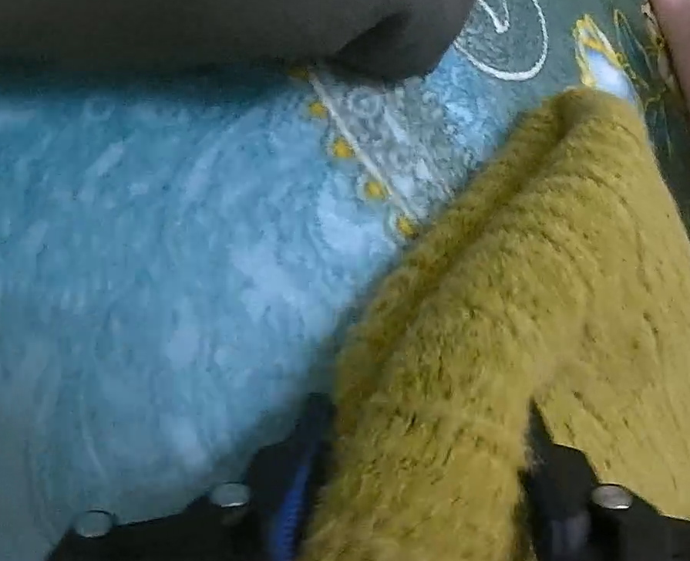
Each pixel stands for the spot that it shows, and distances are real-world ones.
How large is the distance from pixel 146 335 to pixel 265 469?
0.244ft

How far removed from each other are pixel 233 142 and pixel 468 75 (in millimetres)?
123

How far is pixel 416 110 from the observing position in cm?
19.7

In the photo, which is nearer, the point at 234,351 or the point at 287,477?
the point at 287,477

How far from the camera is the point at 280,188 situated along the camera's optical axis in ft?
0.555

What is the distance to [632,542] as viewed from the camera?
58 millimetres

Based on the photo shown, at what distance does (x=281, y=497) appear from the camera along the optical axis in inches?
3.29

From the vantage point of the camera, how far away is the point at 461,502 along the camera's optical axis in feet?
0.274

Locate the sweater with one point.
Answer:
[515, 356]

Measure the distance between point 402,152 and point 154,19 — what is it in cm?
11.7

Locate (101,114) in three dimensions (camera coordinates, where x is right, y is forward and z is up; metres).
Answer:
(-0.083, 0.137, 0.054)

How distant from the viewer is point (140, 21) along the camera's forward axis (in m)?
0.108

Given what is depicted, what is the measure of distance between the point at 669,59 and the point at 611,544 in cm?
44.8

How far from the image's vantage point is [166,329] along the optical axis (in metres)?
0.149

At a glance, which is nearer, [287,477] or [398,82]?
[287,477]

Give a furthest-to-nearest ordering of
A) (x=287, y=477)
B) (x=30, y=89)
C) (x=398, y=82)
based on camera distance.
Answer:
(x=398, y=82) > (x=30, y=89) > (x=287, y=477)

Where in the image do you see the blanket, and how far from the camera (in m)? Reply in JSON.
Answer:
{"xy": [60, 240], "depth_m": 0.133}

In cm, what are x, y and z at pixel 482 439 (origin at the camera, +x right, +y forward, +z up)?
(2.7, 9.1, -3.3)

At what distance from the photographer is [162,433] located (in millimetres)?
145
